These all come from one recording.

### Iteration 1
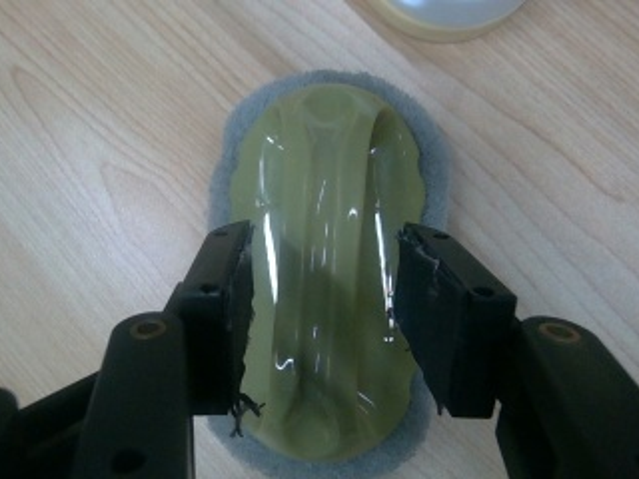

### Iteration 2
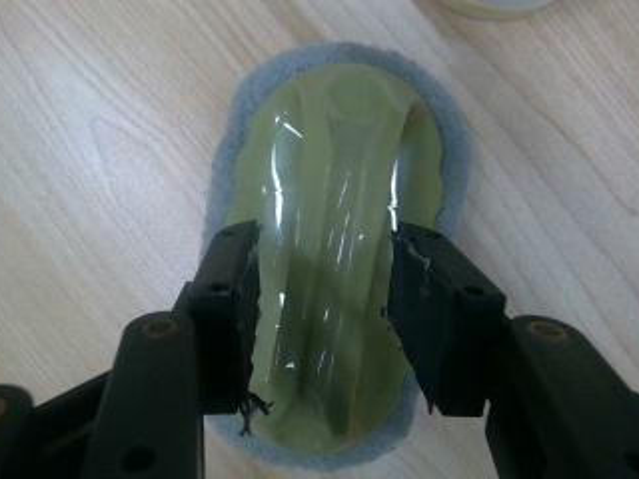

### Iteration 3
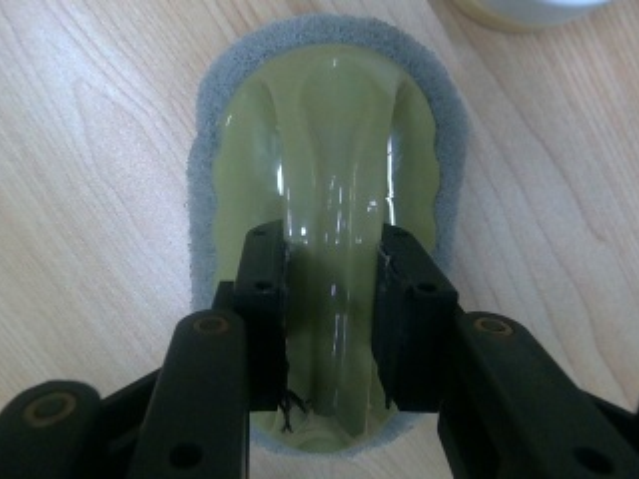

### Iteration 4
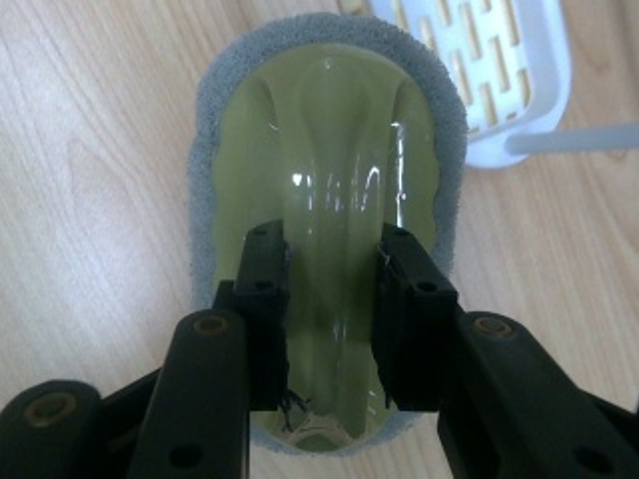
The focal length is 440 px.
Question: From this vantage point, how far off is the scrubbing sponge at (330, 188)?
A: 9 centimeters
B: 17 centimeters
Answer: A

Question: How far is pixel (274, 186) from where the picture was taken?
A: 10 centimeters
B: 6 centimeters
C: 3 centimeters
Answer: A

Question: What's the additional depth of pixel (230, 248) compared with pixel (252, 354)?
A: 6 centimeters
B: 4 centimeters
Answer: B

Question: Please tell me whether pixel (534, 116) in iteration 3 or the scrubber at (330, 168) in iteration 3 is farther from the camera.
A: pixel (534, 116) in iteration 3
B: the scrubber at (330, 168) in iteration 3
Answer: A

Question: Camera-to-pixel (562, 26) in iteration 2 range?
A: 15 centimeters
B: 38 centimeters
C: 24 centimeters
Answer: A

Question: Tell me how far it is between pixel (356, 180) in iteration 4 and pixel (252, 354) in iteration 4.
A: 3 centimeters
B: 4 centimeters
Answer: B

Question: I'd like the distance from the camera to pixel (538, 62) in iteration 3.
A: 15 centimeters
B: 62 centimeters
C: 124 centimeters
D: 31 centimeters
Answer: A

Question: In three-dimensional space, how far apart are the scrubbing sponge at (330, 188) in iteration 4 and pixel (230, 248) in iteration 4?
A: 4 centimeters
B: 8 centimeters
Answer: A

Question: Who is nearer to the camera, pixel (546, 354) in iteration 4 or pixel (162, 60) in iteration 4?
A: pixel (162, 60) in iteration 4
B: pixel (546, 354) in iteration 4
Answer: B

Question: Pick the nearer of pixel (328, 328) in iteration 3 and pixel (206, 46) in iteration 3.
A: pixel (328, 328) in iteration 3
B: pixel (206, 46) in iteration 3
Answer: A

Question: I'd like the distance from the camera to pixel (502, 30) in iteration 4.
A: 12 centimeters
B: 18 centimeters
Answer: B

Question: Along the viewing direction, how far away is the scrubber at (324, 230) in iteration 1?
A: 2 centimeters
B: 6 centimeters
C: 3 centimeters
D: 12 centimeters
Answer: D

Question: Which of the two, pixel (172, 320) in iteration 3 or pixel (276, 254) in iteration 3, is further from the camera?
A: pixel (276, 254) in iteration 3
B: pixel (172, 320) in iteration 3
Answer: B

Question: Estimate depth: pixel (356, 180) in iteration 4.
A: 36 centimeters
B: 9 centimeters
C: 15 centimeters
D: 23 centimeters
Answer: B

